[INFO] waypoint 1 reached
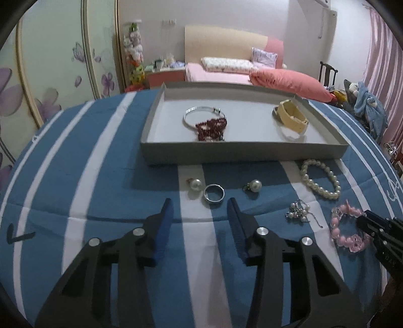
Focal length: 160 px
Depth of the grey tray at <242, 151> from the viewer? 6.5 inches
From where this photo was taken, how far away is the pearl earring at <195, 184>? 5.9 inches
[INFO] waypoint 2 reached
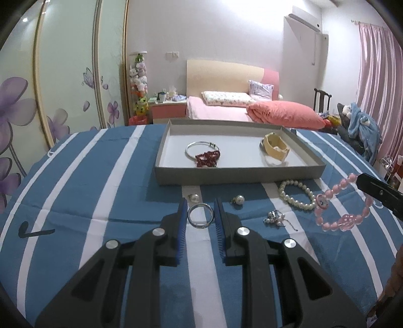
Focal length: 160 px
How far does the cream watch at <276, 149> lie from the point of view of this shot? 11.1 inches
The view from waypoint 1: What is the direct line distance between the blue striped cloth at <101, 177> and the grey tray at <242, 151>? 6.7 inches
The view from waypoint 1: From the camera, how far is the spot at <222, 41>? 61.1 inches
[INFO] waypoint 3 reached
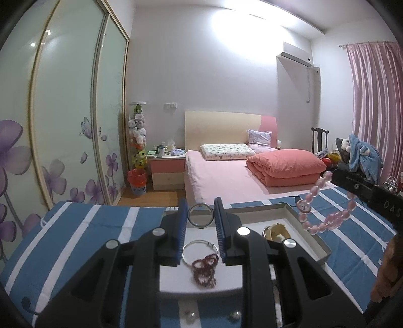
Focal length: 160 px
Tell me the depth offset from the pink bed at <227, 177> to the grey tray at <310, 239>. -45.3 inches
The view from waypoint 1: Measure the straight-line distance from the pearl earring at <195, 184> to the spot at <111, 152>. 5.2 inches
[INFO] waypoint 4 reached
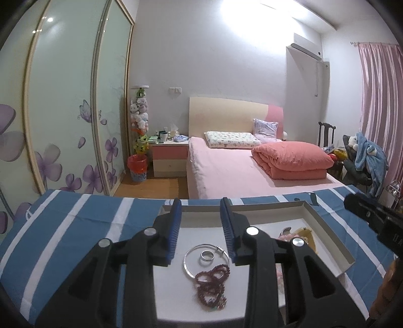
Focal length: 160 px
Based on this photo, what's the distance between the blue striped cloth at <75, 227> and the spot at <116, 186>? 63.2 inches
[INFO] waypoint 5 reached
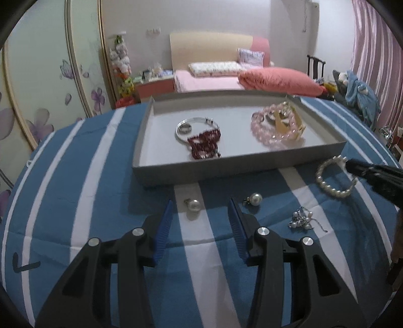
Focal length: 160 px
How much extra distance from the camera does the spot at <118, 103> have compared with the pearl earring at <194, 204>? 57.4 inches
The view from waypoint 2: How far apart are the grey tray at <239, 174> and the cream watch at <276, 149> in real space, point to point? 4.6 inches
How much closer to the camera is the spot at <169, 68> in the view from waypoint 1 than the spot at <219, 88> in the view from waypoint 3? 18.9 inches
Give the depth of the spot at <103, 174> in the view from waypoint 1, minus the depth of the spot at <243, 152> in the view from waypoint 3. -66.8 inches
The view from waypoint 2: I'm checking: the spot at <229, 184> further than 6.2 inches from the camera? Yes
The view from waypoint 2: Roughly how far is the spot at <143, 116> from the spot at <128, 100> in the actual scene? 15.1 inches
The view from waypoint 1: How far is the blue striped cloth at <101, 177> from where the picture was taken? 6.3 inches
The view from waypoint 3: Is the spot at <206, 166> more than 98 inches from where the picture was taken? No
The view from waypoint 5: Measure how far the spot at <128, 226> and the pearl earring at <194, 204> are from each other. 2.8 inches
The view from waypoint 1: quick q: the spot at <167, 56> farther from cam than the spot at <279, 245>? Yes
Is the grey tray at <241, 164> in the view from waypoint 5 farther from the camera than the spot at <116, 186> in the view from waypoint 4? No
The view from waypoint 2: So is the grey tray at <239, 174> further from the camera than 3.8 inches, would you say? Yes
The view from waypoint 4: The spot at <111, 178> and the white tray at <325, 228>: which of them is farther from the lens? The spot at <111, 178>
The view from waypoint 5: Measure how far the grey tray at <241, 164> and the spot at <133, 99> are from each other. 75.4 inches
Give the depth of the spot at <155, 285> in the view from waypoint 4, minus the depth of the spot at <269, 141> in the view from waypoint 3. -81.1 inches
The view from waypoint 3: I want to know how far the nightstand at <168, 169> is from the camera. 76.6 inches
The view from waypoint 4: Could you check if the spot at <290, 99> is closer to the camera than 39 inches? No
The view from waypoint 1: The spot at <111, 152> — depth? 7.5 inches
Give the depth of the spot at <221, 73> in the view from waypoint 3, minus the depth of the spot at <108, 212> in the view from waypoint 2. 71.8 inches
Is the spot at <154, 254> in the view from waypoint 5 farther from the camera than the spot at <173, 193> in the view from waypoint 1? No
